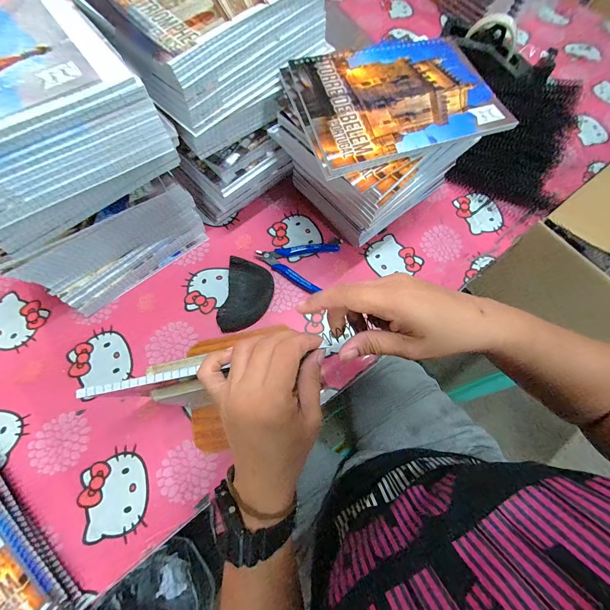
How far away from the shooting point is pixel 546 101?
484 mm

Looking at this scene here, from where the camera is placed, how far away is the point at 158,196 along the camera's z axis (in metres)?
0.346

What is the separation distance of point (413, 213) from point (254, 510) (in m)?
0.453

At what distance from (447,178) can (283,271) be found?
333 mm

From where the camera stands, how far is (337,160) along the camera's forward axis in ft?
0.898

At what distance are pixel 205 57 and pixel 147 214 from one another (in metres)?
0.179

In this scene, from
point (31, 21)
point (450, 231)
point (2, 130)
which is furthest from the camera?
point (450, 231)

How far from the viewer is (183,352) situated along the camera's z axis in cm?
38.2

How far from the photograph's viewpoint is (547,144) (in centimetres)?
48.3

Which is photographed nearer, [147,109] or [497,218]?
[147,109]

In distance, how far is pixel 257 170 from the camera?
384mm

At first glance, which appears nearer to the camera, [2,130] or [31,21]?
[2,130]

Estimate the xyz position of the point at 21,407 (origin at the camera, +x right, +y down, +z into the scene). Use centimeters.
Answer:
(-34.7, 12.5, 35.4)

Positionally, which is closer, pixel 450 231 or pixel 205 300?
pixel 205 300

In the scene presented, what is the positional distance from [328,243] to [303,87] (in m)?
0.201

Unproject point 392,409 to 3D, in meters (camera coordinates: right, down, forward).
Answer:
(0.141, 0.169, 0.465)

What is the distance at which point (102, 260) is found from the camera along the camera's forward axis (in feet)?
1.170

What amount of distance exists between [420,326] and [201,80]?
0.943ft

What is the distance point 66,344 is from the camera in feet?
1.239

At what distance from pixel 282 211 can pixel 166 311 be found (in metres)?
0.235

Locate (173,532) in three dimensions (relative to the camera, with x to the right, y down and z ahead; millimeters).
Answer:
(-145, 251, 318)

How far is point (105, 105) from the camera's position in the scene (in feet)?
0.781

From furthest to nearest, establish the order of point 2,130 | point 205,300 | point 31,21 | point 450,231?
point 450,231 > point 205,300 > point 31,21 > point 2,130
